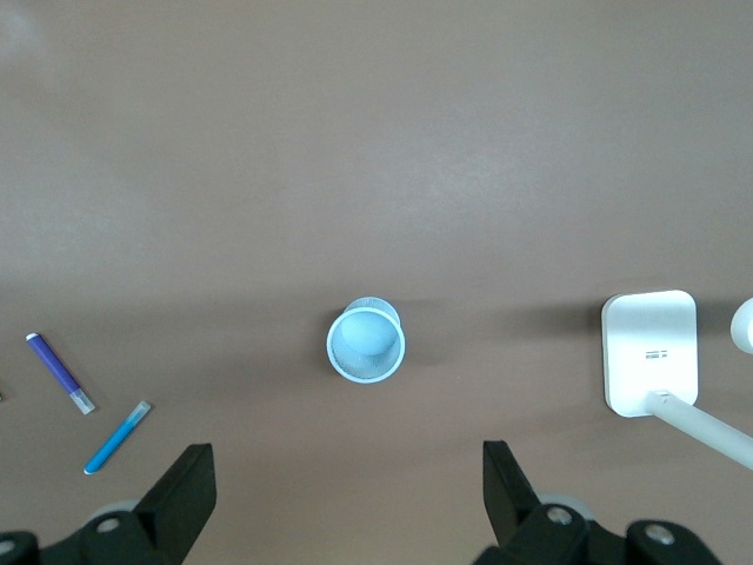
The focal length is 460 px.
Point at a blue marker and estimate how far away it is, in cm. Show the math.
Location: (130, 424)
Edge pixels: (87, 473), (147, 403)
Span in pixels = √((147 − 87)² + (473 − 403)²) = 92 px
Actual span ≈ 13.5 cm
Distance from the camera = focal length × actual span / span in pixels = 460 × 13.5 / 92 = 67.5 cm
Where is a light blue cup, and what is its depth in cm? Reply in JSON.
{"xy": [365, 338], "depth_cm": 60.0}
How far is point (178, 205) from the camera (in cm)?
59.5
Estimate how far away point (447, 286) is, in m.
0.602
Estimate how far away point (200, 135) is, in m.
0.583
